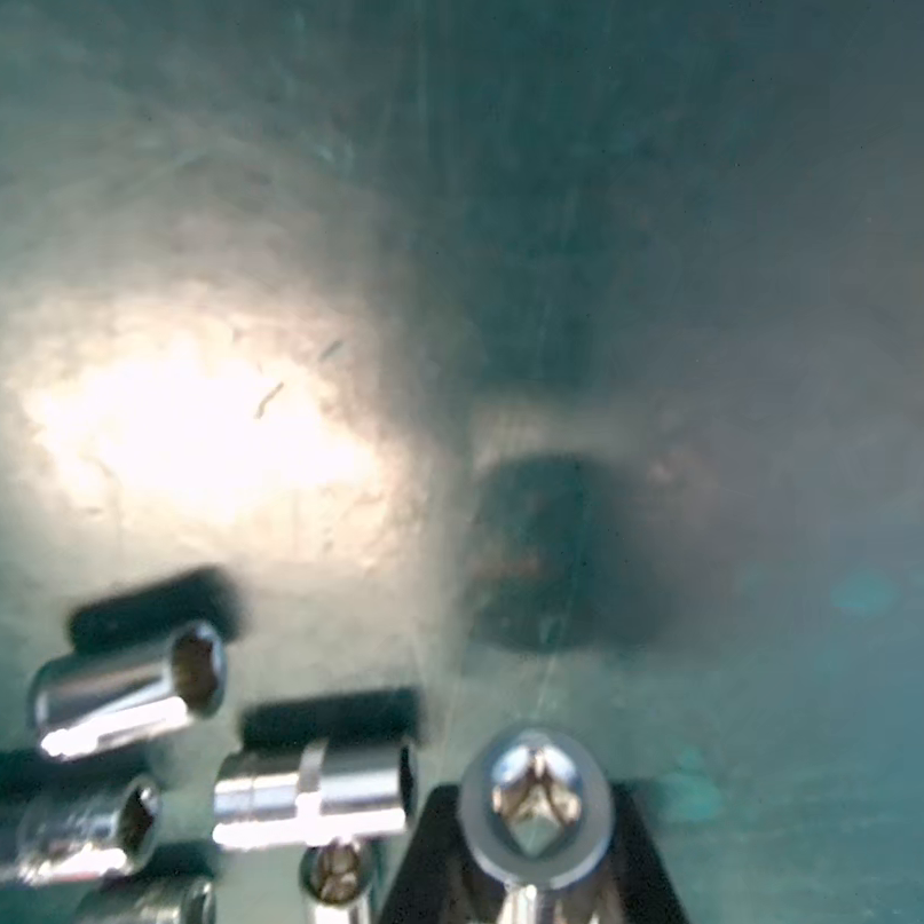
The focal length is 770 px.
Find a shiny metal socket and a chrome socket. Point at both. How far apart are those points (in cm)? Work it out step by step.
Shiny metal socket: at (123, 696), depth ≈ 8.9 cm
Chrome socket: at (145, 921), depth ≈ 12.0 cm
Difference across the image ≈ 4.5 cm
Depth difference = 12.0 − 8.9 = 3.1 cm
Distance = √(difference across the image² + depth difference²) = √(4.5² + 3.1²) = 5.5 cm
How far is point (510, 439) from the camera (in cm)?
8.3
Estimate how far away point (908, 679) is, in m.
0.105
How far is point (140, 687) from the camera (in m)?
0.089
